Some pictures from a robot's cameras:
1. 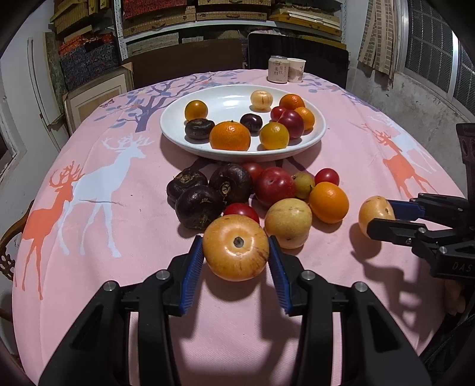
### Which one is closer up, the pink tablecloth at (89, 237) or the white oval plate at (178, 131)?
That would be the pink tablecloth.

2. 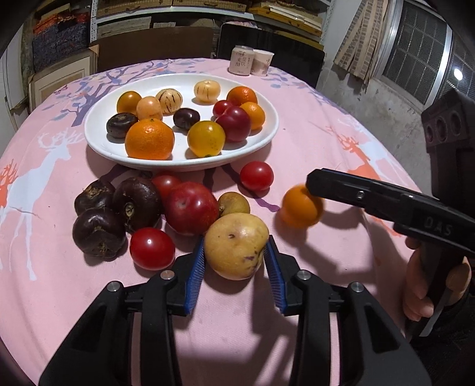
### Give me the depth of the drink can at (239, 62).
Its depth is about 41.5 cm.

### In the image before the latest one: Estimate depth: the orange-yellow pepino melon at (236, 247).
Close to 10.3 cm.

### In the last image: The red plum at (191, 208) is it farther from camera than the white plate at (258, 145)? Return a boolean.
False

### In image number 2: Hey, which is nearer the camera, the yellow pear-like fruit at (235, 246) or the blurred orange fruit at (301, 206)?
The yellow pear-like fruit, I think.

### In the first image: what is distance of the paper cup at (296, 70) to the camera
It's about 46.9 cm away.

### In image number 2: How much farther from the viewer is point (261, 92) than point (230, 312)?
Something like 26.6 cm.

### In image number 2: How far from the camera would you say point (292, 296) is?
Somewhere near 6.7 cm.

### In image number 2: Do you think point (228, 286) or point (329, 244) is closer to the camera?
Point (228, 286), it seems.

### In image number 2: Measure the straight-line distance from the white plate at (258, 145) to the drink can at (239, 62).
Roughly 41.2 cm in a straight line.

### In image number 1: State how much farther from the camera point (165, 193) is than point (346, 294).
About 12.7 cm.

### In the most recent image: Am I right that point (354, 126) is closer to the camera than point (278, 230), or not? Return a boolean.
False

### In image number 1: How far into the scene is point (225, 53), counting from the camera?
Depth: 104.8 cm.

